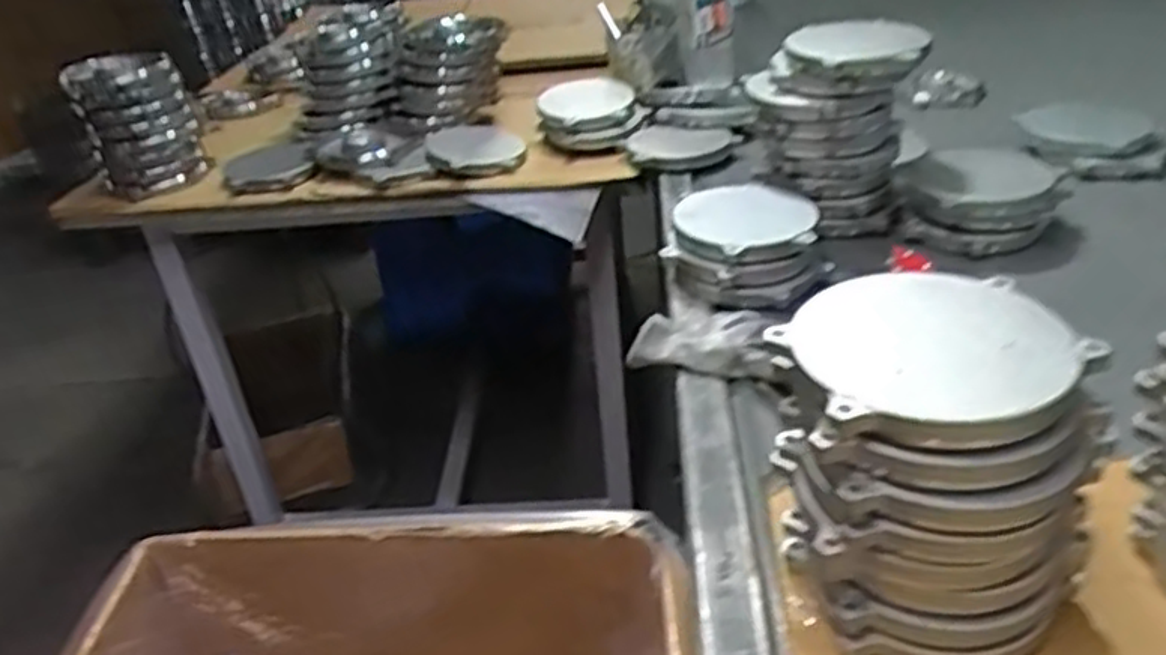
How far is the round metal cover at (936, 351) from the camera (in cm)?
44.7
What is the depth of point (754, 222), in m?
0.83
